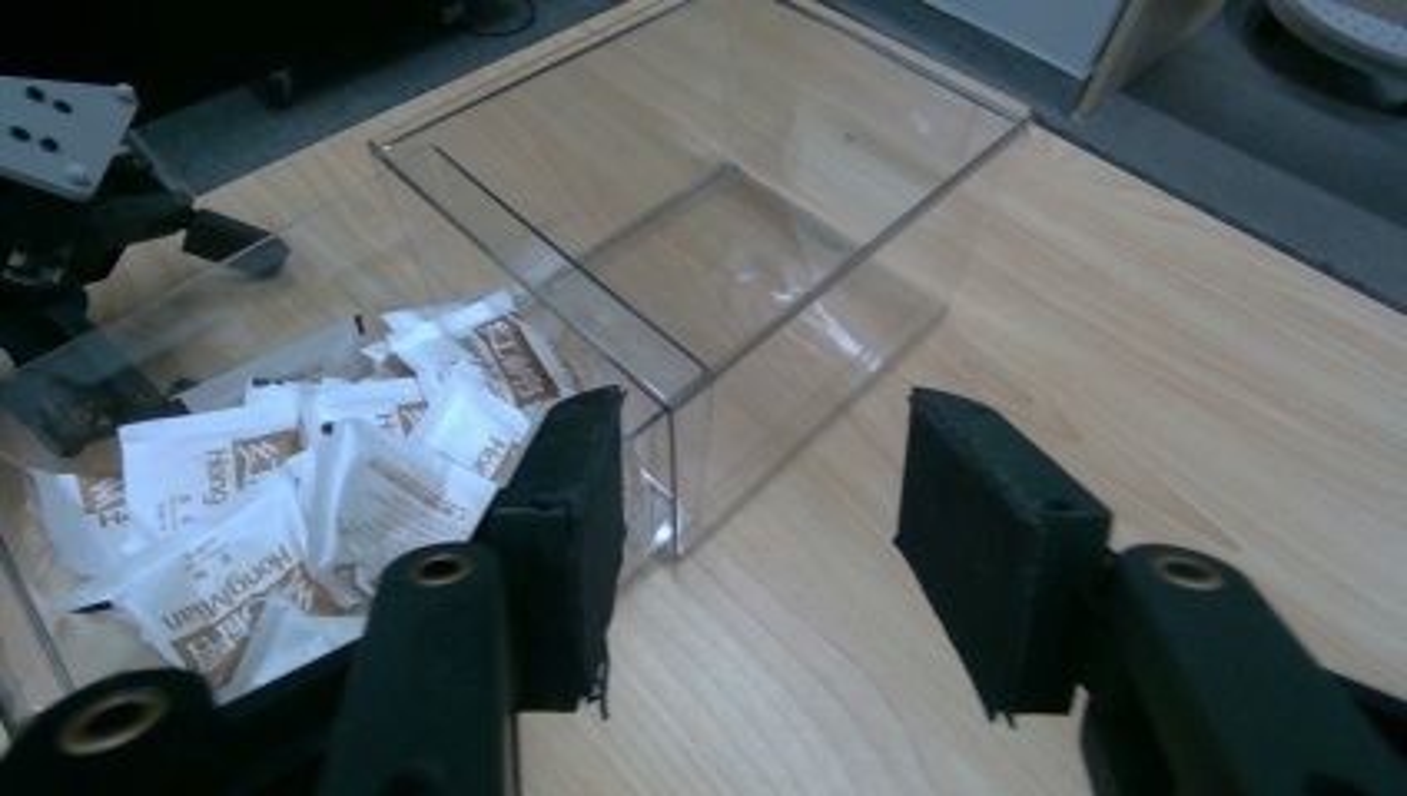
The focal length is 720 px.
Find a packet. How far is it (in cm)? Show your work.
Position in the image: (403, 502)
Edge pixels: (355, 565), (418, 445)
Size in the image = √((418 − 355)² + (565 − 445)²) = 136 px
Physical size ≈ 4.1 cm
Distance from the camera = focal length × physical size / size in the image = 720 × 4.1 / 136 = 21.7 cm
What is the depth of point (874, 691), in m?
0.260
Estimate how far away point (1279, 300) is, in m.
0.372
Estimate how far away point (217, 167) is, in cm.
135.5
